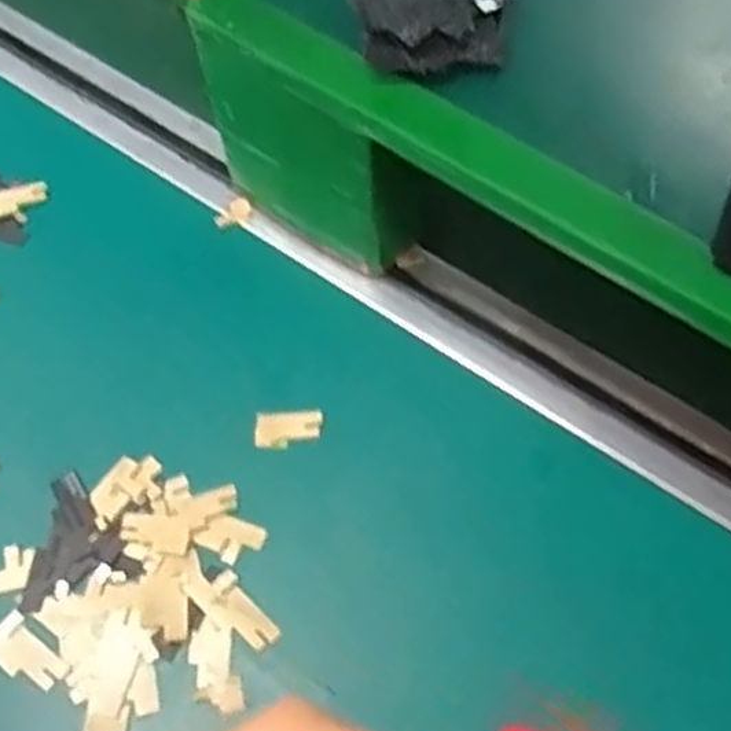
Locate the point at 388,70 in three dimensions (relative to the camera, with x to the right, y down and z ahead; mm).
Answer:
(9, -108, 366)

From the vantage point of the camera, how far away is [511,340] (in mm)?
445

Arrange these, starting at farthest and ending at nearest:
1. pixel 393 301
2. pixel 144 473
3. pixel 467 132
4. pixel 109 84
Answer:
pixel 109 84
pixel 393 301
pixel 144 473
pixel 467 132

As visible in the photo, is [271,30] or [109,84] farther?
[109,84]

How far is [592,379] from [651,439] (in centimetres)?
3.8

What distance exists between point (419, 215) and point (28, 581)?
23.0 cm

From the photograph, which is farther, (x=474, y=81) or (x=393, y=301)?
(x=393, y=301)

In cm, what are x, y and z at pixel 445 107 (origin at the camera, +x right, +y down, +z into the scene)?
(3.0, -9.4, 36.4)

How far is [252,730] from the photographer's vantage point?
21.7 cm

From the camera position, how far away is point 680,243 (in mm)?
322

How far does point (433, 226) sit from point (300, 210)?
0.206 ft

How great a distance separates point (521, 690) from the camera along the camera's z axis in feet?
1.452

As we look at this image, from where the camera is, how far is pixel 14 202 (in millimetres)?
485

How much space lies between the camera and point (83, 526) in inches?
15.52

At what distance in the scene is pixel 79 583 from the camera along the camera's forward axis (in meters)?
0.384

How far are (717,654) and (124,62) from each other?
18.73 inches

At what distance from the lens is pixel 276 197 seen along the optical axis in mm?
449

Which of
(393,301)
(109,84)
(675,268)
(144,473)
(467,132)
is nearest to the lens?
(675,268)

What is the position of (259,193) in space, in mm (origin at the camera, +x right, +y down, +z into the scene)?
(-48, -78, 455)

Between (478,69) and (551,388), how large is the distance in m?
0.144

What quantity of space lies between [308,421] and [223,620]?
0.089 metres

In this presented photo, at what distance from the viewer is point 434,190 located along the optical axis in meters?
0.451

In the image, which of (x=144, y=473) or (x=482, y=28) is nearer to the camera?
(x=482, y=28)
